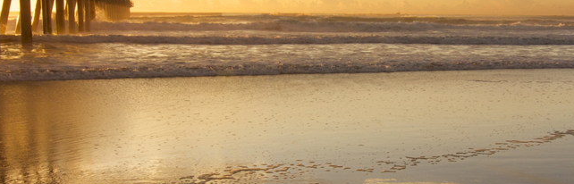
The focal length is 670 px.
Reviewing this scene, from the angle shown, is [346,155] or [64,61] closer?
[346,155]

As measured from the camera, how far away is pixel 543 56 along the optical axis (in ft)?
57.3

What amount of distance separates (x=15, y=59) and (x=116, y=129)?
9.71m

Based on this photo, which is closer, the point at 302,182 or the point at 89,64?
the point at 302,182

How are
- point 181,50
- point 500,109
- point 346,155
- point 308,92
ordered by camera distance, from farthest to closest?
point 181,50 > point 308,92 > point 500,109 > point 346,155

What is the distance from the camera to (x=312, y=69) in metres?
14.1

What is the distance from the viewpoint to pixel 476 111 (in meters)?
7.94

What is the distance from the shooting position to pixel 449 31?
37628 mm

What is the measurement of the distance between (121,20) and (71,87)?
51.1 m

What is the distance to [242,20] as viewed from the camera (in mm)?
57411

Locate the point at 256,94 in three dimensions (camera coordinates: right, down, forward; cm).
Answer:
(-43, 3, 1013)

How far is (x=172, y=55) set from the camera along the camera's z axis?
1774 centimetres

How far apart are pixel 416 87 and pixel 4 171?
274 inches

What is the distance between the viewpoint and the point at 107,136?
669 centimetres

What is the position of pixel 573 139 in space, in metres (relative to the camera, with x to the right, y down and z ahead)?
(2.73, 0.46, 6.07)

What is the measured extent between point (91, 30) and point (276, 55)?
26.4 metres

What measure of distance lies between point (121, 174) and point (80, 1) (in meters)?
34.7

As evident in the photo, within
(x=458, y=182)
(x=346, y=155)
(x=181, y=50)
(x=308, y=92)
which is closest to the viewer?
(x=458, y=182)

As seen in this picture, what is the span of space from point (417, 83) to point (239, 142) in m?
5.80

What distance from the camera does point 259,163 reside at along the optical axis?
5272 millimetres

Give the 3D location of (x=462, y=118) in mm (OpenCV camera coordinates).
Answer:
(2009, 302, 7430)

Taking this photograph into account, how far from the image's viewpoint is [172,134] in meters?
6.72

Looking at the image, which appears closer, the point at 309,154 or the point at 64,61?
the point at 309,154
